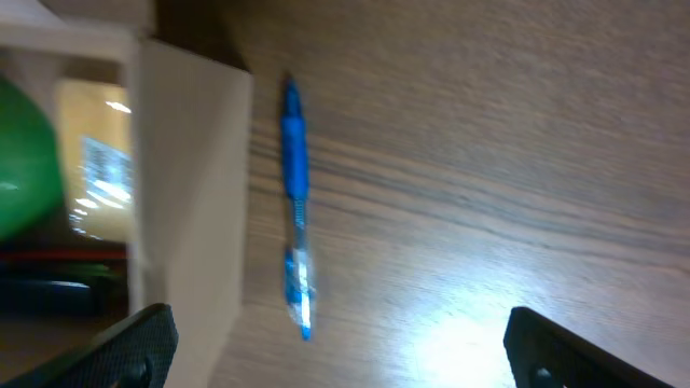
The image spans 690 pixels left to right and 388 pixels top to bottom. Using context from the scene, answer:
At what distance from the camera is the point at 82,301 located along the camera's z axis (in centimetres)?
16.3

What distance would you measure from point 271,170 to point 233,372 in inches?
5.28

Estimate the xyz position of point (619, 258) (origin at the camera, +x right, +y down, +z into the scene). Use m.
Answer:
(0.160, 0.038, 0.200)

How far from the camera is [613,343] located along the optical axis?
0.215m

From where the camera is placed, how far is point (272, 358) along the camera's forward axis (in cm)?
21.8

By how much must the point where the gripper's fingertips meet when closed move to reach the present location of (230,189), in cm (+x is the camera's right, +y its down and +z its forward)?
(-5.2, -3.7, 6.7)

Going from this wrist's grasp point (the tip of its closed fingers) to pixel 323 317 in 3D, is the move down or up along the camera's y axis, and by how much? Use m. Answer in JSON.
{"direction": "down", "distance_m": 0.040}

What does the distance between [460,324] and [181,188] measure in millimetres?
179

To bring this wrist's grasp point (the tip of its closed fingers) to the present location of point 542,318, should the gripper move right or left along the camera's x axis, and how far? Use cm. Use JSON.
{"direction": "right", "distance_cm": 4.8}

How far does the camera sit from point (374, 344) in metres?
0.216

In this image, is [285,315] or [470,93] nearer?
[470,93]

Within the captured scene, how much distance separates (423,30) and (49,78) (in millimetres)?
185

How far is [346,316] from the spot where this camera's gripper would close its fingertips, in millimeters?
122

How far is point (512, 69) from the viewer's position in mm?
174

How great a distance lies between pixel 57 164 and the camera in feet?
0.568

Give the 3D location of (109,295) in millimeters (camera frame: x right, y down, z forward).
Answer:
(-113, 50, 168)

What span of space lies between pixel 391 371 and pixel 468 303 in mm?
65

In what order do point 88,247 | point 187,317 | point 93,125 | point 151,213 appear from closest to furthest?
point 151,213
point 187,317
point 93,125
point 88,247

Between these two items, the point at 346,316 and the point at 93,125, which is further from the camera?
the point at 346,316

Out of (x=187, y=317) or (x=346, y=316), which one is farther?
(x=346, y=316)

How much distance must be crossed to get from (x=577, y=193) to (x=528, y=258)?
0.145 feet

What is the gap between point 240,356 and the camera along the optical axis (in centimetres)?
21.8

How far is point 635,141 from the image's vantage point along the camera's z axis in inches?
7.21

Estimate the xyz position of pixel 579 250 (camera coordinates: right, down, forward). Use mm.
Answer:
(136, 33, 199)

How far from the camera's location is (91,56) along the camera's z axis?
167mm

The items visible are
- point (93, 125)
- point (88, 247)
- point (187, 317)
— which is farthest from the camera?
point (88, 247)

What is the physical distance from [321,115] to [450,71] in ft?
0.223
